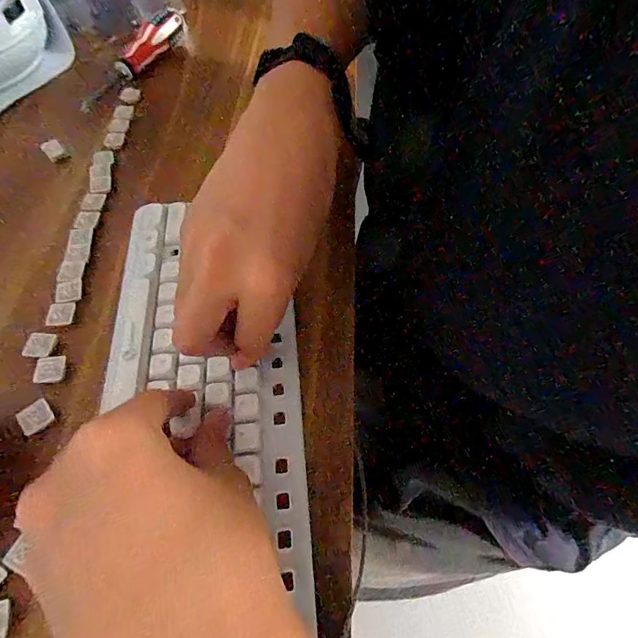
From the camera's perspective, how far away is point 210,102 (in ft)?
1.471

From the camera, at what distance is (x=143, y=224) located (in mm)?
312

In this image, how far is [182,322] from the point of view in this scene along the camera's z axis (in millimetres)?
209

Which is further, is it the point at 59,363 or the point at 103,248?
the point at 103,248

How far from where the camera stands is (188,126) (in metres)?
0.416

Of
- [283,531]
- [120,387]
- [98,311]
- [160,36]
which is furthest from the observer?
[160,36]

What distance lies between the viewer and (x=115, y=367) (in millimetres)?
257

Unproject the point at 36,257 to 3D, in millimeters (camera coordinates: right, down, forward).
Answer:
(-243, -54, 334)

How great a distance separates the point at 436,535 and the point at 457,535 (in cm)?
1.8

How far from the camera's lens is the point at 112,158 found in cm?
36.9

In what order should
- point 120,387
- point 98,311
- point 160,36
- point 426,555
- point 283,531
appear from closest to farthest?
point 283,531 < point 120,387 < point 98,311 < point 426,555 < point 160,36

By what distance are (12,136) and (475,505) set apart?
1.839ft

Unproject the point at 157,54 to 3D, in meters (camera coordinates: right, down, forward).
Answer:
(-0.190, -0.311, 0.444)

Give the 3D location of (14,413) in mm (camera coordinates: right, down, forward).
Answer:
(-196, 60, 253)

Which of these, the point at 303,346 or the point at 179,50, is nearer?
the point at 303,346

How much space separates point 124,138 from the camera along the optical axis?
1.260ft

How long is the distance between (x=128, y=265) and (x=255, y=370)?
0.444 ft

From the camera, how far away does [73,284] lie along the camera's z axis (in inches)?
11.89

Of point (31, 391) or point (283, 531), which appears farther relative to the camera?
point (31, 391)

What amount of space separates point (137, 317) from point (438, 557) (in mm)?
326

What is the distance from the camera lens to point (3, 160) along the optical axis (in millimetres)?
374

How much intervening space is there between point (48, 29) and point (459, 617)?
0.768m

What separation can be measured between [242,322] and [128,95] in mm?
366
